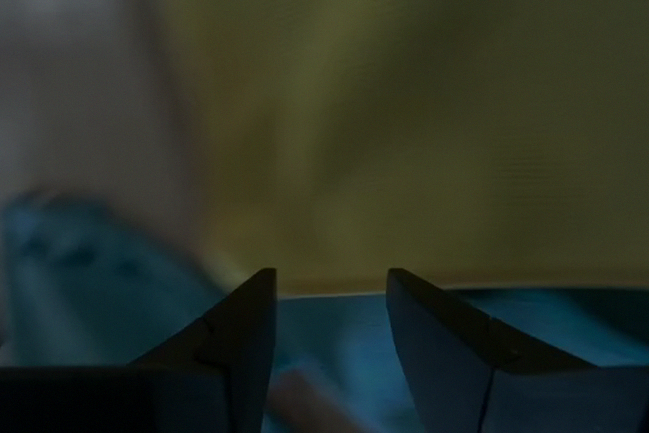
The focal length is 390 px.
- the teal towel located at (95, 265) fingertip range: 17 cm.
